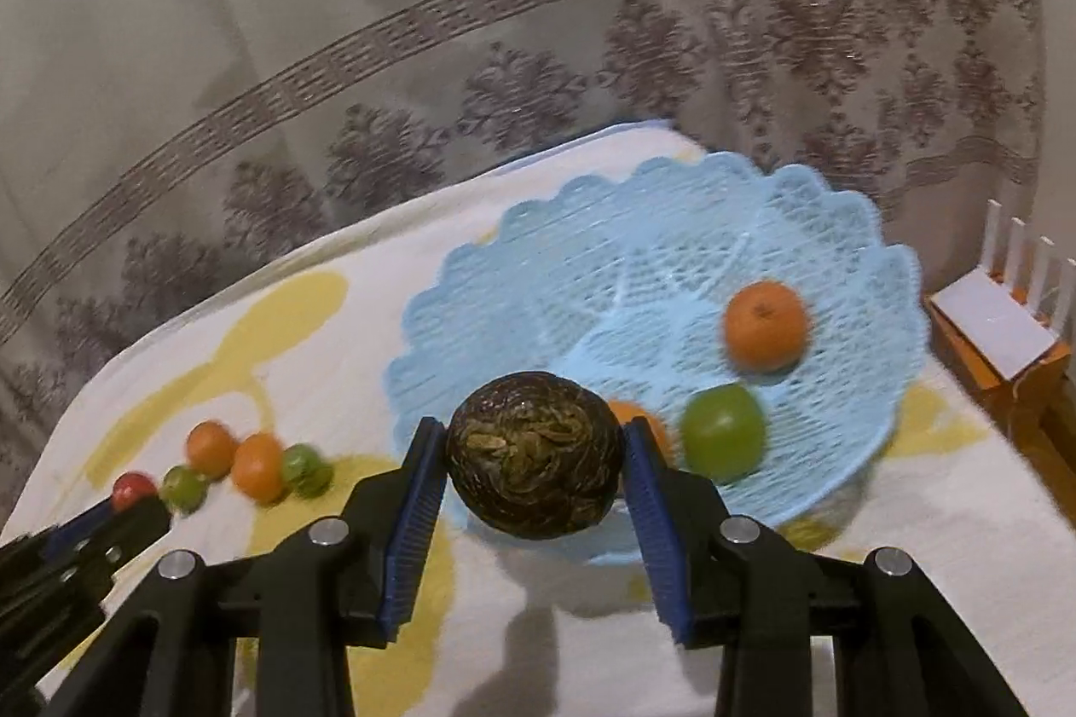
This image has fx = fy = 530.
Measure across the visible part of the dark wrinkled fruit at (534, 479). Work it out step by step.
True size ≈ 3.8 cm
Opposite edges: (534, 372), (534, 539)
Apparent size = 539 - 372 = 167 px
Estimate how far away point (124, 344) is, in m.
0.59
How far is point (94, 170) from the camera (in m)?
0.46
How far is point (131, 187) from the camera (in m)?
0.46
